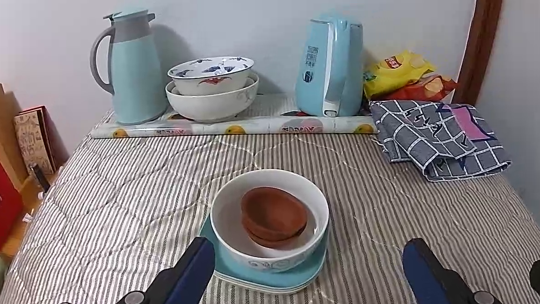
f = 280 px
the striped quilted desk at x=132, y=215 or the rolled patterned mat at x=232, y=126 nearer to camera striped quilted desk
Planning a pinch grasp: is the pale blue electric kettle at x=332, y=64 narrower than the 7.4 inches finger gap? Yes
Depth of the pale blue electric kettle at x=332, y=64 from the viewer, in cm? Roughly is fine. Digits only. 45
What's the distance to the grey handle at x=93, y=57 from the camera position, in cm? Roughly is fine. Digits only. 40
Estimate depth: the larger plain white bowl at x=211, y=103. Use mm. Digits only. 466
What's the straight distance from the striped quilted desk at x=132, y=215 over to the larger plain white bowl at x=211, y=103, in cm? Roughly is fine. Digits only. 23
